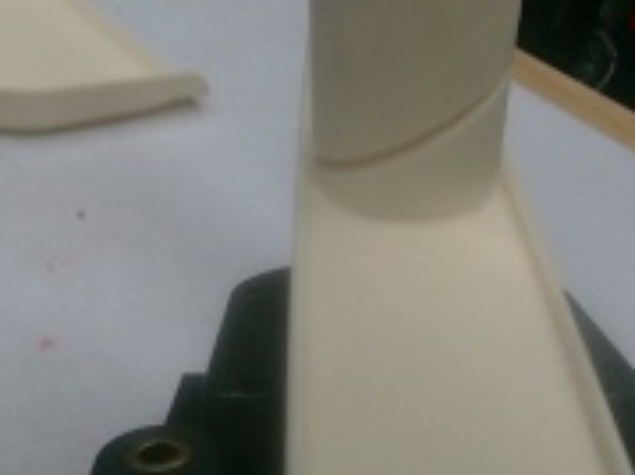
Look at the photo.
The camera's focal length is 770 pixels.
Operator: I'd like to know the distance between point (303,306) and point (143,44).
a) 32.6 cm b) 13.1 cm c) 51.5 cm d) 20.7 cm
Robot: a)
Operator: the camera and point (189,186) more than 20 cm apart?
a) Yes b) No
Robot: a)
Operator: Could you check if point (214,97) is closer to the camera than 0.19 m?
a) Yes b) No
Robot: b)
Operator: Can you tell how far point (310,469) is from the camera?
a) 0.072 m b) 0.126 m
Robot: a)
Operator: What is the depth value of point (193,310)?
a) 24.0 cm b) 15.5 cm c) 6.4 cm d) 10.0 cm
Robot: a)
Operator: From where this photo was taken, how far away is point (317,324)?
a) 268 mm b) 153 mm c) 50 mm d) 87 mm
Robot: d)
